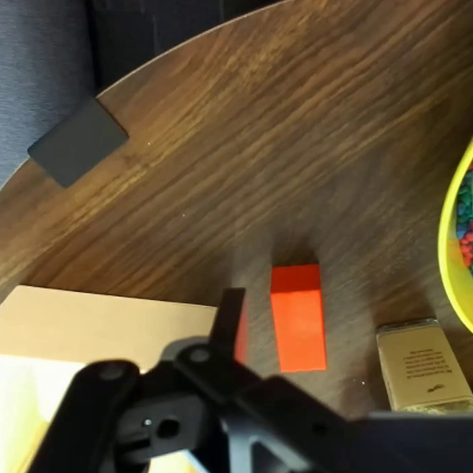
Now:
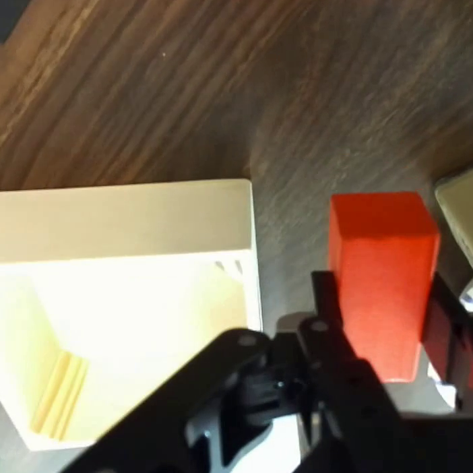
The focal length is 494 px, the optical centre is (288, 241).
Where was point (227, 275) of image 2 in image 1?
hidden
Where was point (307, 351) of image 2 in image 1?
on the gripper
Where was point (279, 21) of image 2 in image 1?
[273, 209]
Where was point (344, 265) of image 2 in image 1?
hidden
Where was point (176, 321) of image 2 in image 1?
hidden
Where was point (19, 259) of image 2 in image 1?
[39, 354]
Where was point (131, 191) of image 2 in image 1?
[134, 304]
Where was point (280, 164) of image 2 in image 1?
[255, 302]
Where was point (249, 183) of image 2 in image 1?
hidden
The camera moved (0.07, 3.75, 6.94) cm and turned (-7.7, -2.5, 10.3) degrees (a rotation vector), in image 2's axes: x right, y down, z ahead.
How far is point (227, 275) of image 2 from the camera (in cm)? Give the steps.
Same point in image 1: hidden, so can't triangulate
Estimated depth ~ 28.6 cm
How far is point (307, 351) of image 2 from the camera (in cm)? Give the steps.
Same point in image 1: it moves with the camera, so can't triangulate
Estimated depth ~ 11.5 cm
